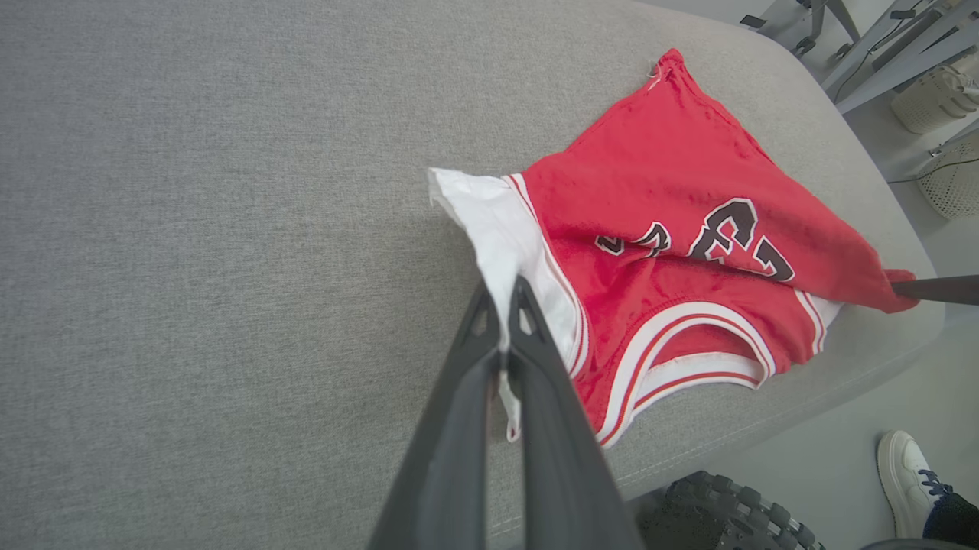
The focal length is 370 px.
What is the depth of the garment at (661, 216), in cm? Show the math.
Actual span ≈ 24.7 cm
Opposite edges: (607, 112), (752, 387)
Apparent span = √((752 - 607)² + (387 - 112)²) = 311 px
Depth = focal length · actual span / apparent span = 370 · 24.7 / 311 = 29.4 cm
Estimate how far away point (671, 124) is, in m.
0.338
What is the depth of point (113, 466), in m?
0.153
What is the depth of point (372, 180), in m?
0.230
